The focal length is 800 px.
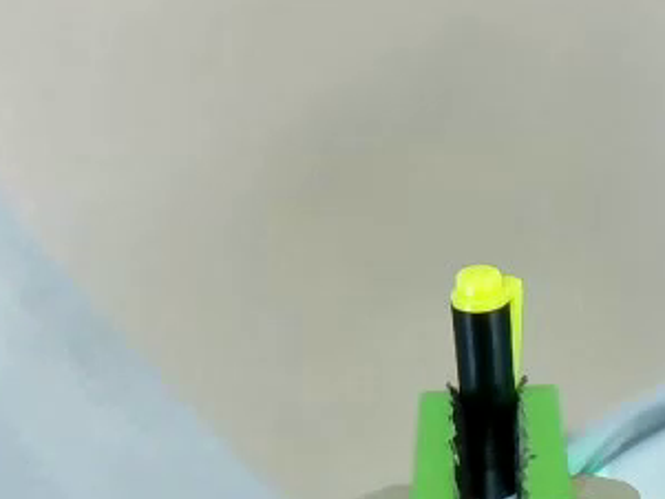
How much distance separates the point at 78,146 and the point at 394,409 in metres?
0.189

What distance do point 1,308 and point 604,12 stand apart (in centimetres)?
149.5

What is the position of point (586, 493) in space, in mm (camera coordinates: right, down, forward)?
(37, 37, 112)

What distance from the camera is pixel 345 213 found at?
33.1 centimetres

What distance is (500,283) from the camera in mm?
131

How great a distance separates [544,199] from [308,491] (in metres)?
0.204

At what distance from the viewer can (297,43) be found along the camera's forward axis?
0.299 metres

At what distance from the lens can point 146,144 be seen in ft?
1.087

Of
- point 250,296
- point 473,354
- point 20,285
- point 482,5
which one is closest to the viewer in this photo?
point 473,354

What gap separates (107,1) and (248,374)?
0.183 m

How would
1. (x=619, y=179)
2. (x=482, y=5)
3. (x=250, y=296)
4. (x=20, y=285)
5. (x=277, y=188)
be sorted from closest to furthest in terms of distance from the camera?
(x=482, y=5) < (x=619, y=179) < (x=277, y=188) < (x=250, y=296) < (x=20, y=285)

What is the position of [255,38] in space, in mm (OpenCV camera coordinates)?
(-31, -81, 301)

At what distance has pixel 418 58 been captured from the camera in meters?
0.294

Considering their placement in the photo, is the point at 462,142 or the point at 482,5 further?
the point at 462,142

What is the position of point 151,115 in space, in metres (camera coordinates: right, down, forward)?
(-0.076, -0.054, 0.324)

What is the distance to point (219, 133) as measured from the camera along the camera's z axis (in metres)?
0.323

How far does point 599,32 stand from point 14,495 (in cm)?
189.6

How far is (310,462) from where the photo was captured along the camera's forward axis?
15.86 inches

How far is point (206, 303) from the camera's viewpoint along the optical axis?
36.5 cm

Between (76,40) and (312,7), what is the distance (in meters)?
0.102

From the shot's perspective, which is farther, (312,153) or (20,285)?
(20,285)

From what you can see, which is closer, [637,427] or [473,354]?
[473,354]

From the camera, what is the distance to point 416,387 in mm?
368
